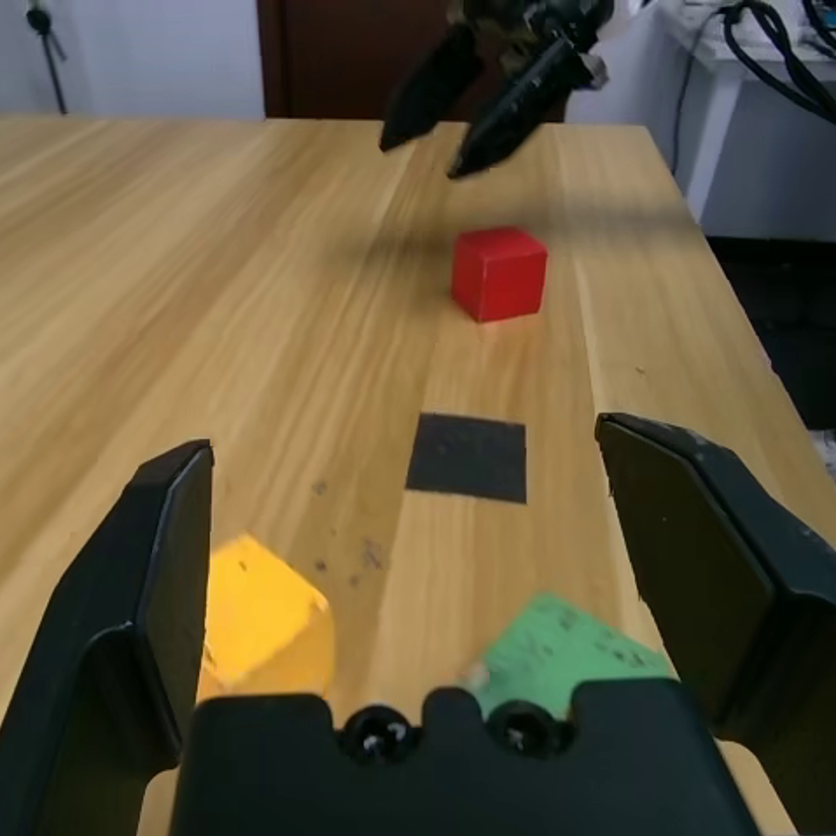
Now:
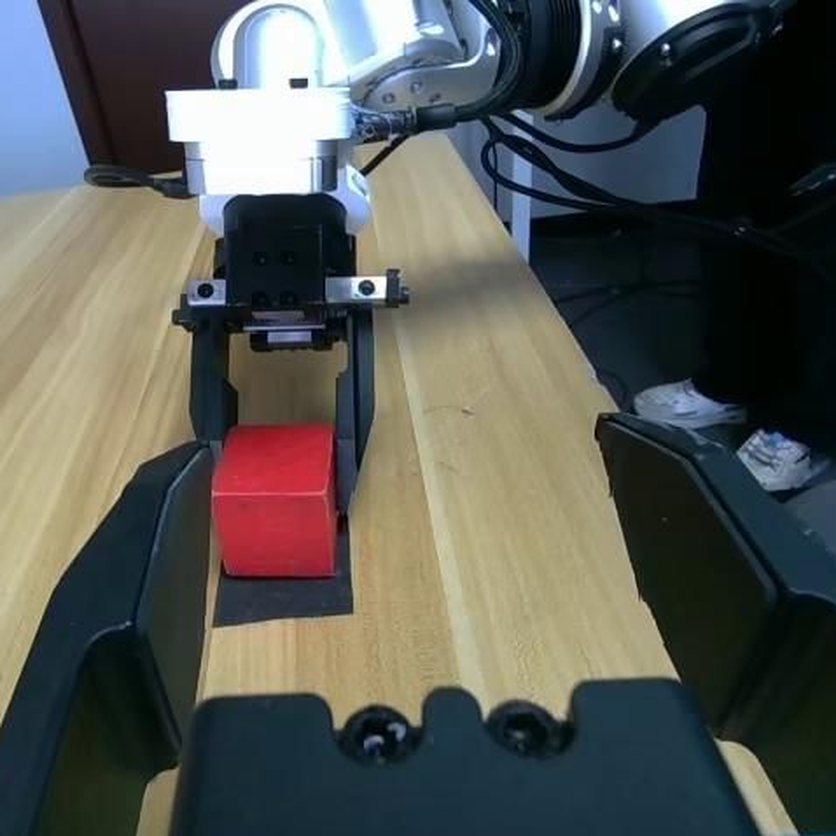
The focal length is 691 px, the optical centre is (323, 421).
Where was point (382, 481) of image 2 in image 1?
[556, 412]
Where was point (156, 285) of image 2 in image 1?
[356, 217]
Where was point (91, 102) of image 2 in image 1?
[279, 45]
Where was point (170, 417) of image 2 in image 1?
[367, 326]
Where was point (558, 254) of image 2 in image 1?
hidden
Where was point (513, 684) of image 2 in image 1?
hidden
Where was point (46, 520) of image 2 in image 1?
[260, 385]
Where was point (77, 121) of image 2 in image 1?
[262, 62]
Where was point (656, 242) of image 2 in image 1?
[827, 283]
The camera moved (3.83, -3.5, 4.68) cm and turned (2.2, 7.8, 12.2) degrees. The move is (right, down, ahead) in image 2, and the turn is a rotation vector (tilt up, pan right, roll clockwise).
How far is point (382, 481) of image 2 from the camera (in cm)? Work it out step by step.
Match in image 1: (556, 412)
Lens distortion: small
Corrected for the turn = (556, 412) rotated by (-2.2, -7.8, -12.2) degrees = (452, 401)
Disparity in y = 401 - 481 = -80 px
Pixels from centre = 401 - 421 = -20 px
Depth = (focal length * move down - pixels from centre * move ahead) / disparity = (691 * (-3.5) - (-20) * 4.68) / (-80) = (-2418.5 - (-93.6)) / (-80) = -2324.9 / (-80) = 29.1 cm
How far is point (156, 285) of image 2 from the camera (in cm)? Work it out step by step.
Match in image 1: (356, 217)
Lens distortion: small
Corrected for the turn = (356, 217) rotated by (-2.2, -7.8, -12.2) degrees = (222, 252)
Disparity in x = 222 - 156 = 66 px
Pixels from centre = 222 - 323 = -101 px
Depth = (focal length * move right - pixels from centre * move ahead) / disparity = (691 * 3.83 - (-101) * 4.68) / 66 = (2646.53 - (-472.68)) / 66 = 3119.21 / 66 = 47.3 cm
